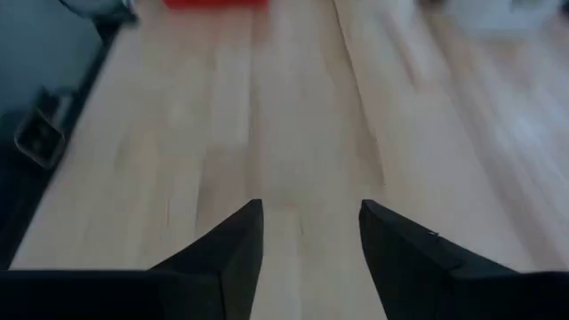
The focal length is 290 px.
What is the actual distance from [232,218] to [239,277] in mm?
21

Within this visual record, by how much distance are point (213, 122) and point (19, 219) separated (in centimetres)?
20.1

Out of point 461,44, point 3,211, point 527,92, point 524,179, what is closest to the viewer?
point 3,211

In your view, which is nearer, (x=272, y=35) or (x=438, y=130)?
(x=438, y=130)

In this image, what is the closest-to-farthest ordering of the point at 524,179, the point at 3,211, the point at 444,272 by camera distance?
the point at 444,272, the point at 3,211, the point at 524,179

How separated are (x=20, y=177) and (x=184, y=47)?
248 millimetres

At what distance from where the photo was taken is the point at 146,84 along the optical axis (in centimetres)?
36.6

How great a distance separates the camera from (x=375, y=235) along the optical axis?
0.089 metres

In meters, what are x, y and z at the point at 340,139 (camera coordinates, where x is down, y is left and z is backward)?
(-0.026, -0.059, -0.323)

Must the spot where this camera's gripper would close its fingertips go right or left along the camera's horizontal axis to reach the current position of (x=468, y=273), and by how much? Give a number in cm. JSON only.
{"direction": "right", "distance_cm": 2.5}

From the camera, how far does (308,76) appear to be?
1.250 ft

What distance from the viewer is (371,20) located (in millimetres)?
459

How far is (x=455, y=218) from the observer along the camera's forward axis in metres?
0.273

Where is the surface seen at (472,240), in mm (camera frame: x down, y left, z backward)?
(71, -168, -261)

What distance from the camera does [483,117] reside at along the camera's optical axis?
0.347 meters

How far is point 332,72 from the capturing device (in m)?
0.387

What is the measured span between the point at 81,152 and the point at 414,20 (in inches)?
19.78

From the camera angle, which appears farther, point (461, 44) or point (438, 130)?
point (461, 44)

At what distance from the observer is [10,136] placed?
249 millimetres

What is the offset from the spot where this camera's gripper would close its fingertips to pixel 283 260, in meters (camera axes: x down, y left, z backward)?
(0.065, 0.015, -0.139)

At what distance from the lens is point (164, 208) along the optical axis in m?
0.272

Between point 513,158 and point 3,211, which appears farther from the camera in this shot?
point 513,158

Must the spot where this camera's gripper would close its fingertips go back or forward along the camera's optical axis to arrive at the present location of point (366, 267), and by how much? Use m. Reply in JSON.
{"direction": "forward", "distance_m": 0.137}

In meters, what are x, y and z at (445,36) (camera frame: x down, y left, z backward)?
(-0.194, -0.243, -0.441)

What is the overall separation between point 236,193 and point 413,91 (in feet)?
0.854

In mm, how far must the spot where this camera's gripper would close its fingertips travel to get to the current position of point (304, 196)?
174

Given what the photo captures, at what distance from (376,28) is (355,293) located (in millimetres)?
391
